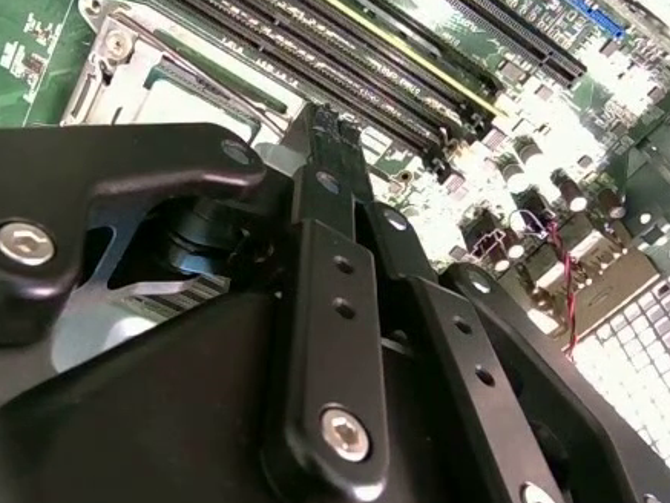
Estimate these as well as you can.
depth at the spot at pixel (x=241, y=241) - 118 millimetres
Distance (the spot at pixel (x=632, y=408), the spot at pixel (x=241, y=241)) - 161 millimetres
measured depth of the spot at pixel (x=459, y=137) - 220 millimetres
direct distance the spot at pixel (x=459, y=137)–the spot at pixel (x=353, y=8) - 58 millimetres
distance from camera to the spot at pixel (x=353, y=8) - 201 millimetres
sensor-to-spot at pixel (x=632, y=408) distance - 213 millimetres
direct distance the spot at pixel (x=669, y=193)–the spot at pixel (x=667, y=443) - 90 millimetres
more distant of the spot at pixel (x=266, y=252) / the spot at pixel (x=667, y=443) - the spot at pixel (x=667, y=443)
